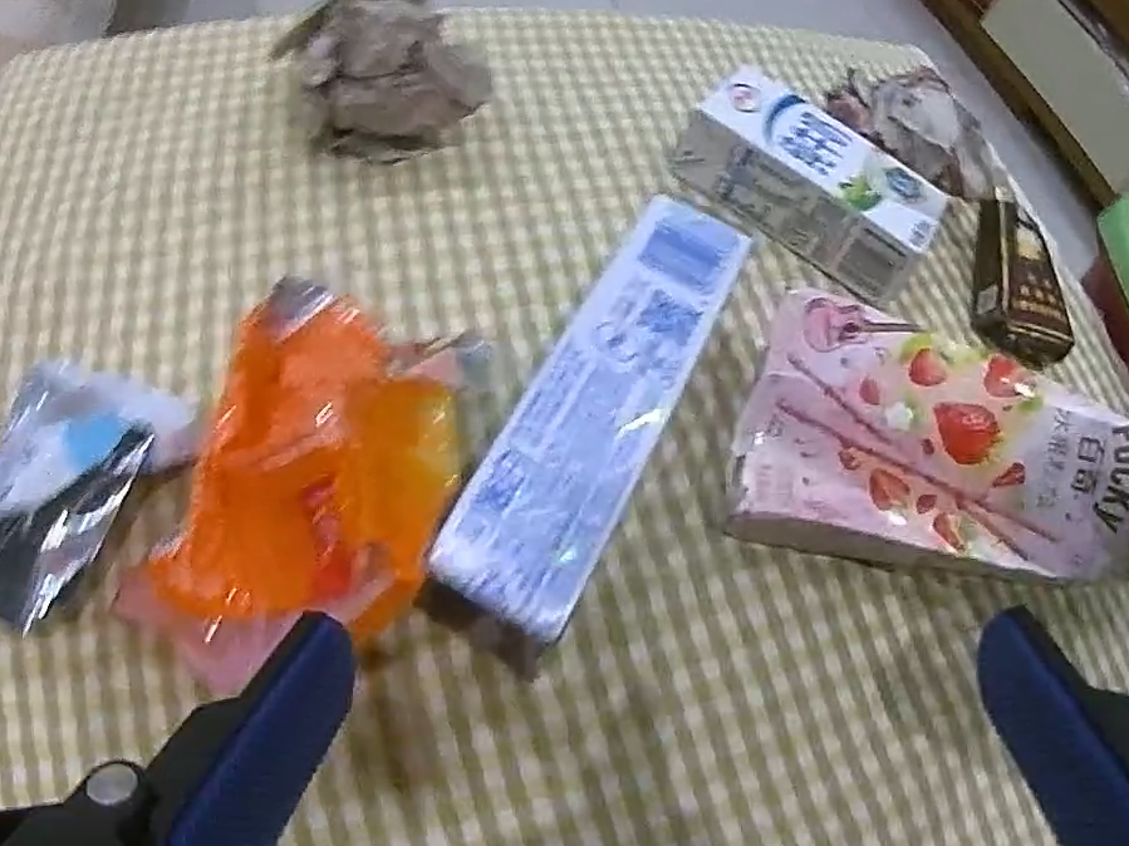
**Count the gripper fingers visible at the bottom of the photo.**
There are two gripper fingers visible.

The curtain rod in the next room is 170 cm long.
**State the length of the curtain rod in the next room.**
The curtain rod in the next room is 170 cm long.

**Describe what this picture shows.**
A gripper is held over a checkered cloth scattered with empty-looking snack packaging, cartons, plastic wrappers and crumpled brown material.

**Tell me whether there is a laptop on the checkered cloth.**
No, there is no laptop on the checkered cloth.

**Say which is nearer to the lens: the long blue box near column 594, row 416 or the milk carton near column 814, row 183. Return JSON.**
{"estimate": "long blue box"}

